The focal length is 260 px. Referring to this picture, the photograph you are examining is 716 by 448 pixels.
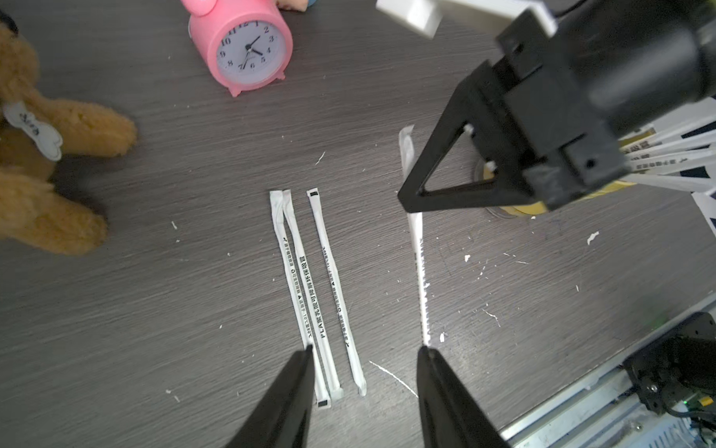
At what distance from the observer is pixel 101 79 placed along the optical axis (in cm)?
31.7

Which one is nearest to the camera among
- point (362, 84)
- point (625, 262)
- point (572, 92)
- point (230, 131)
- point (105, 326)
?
point (572, 92)

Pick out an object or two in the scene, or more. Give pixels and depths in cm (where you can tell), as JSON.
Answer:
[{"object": "white tag", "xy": [33, 128]}, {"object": "brown plush bear", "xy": [26, 202]}, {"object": "pink alarm clock", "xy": [246, 46], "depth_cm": 29.8}]

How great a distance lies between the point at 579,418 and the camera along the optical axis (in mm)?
346

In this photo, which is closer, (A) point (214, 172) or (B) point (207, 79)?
(A) point (214, 172)

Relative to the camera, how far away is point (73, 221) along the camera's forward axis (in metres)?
0.253

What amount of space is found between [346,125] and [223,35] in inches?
6.67

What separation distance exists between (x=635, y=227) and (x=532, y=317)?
27.0cm

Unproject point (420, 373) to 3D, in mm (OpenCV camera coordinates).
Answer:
(21, 46, 88)

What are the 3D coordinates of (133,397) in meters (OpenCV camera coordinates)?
(-0.216, 0.156, 0.261)

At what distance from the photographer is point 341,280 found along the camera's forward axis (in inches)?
12.74

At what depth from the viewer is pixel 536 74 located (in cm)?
9.8

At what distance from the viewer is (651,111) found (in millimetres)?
104

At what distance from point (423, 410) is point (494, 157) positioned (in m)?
0.111

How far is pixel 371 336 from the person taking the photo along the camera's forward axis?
0.316 meters

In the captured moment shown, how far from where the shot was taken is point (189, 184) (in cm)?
31.2

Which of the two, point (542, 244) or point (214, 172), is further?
point (542, 244)

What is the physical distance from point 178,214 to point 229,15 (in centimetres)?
20.4
